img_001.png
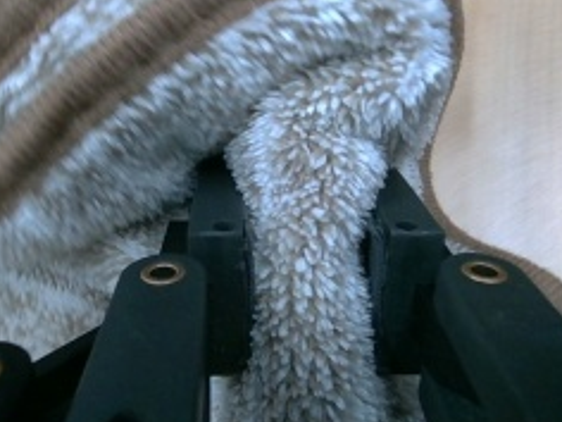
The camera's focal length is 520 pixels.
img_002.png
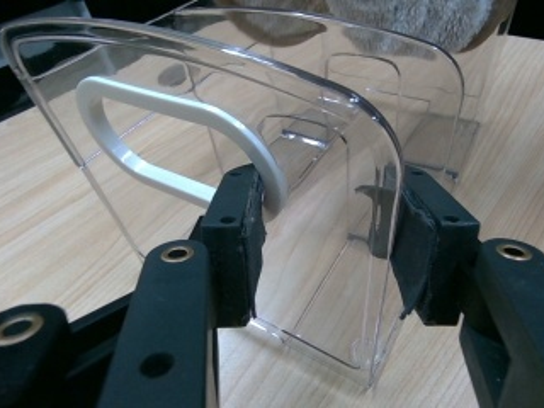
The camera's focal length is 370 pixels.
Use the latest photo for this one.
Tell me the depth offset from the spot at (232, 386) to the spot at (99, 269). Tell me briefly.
Just about 6.3 cm.
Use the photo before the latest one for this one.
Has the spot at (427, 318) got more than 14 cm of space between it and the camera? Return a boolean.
False
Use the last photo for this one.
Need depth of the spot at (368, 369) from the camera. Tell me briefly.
Looks like 17.0 cm.
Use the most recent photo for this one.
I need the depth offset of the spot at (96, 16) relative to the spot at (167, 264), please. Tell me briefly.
Around 178.0 cm deeper.
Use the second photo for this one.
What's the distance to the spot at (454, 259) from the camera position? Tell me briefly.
7.6 cm or so.
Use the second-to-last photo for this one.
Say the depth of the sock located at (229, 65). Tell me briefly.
It's about 9.2 cm away.
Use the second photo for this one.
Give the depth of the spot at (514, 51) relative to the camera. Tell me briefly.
Looks like 37.0 cm.
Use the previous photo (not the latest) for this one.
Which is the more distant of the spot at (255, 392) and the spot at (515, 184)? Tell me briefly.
The farther one is the spot at (515, 184).
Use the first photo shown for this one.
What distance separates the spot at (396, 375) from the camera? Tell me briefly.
8.8 cm.
